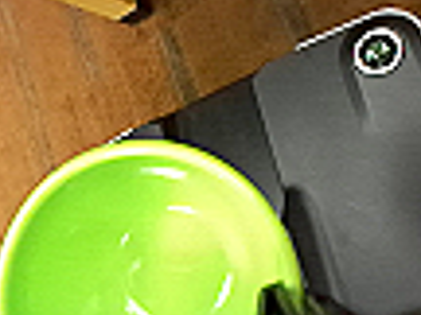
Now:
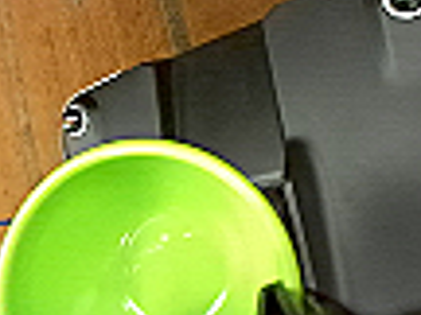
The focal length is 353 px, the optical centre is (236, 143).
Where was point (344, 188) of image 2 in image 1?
[340, 230]
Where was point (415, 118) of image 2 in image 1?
[396, 162]
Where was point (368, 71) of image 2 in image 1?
[349, 122]
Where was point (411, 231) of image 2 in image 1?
[404, 265]
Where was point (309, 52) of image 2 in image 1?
[296, 108]
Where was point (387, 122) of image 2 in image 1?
[372, 167]
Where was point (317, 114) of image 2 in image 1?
[309, 164]
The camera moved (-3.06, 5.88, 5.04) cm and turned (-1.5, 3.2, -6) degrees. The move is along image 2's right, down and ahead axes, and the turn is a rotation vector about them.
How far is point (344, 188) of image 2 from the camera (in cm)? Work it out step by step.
Match in image 1: (340, 230)
Lens distortion: small
With the camera's turn undone = (340, 230) rotated by (1.5, -3.2, 6) degrees = (309, 228)
Disparity in y = 228 − 188 = 40 px
Pixels from centre = 228 − 143 = 85 px
Depth = (focal length × move down − pixels from centre × move ahead) / disparity = (353 × 5.88 − 85 × 5.04) / 40 = (2075.64 − 428.4) / 40 = 1647.24 / 40 = 41.2 cm
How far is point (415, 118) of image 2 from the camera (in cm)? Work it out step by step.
Match in image 1: (396, 162)
Lens distortion: small
With the camera's turn undone = (396, 162) rotated by (1.5, -3.2, 6) degrees = (370, 168)
Disparity in y = 168 − 118 = 50 px
Pixels from centre = 168 − 143 = 25 px
Depth = (focal length × move down − pixels from centre × move ahead) / disparity = (353 × 5.88 − 25 × 5.04) / 50 = (2075.64 − 126) / 50 = 1949.64 / 50 = 39.0 cm
